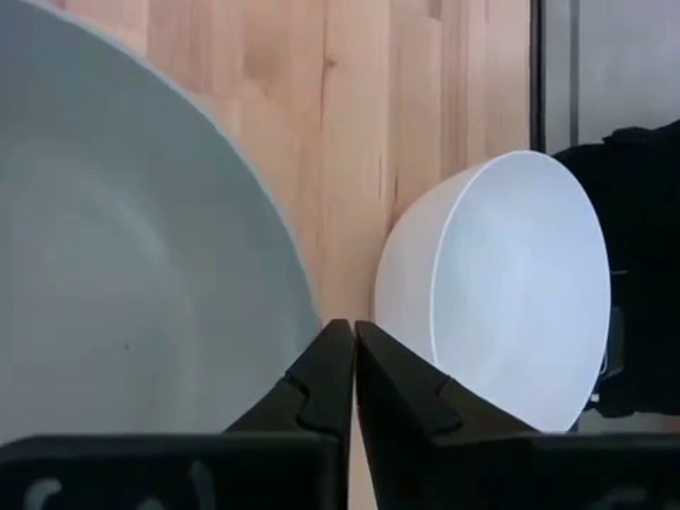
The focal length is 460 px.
In terms of distance from the camera, does the point at (184, 417) exceed the point at (590, 237)?
Answer:
no
Judging by depth only, is the point at (323, 415) nearer to the viewer than the point at (166, 427)?
Answer:
yes
Which is at less depth: the point at (64, 421) or the point at (598, 265)?
Answer:
the point at (64, 421)
What is the depth value of the point at (410, 485) in cm? A rough figure will do. Spell it out.
Answer:
six centimetres
Estimate the true distance between the point at (323, 415) and the point at (166, 427). (in cm) A rough figure will do. Spell it out.
Answer:
twelve centimetres
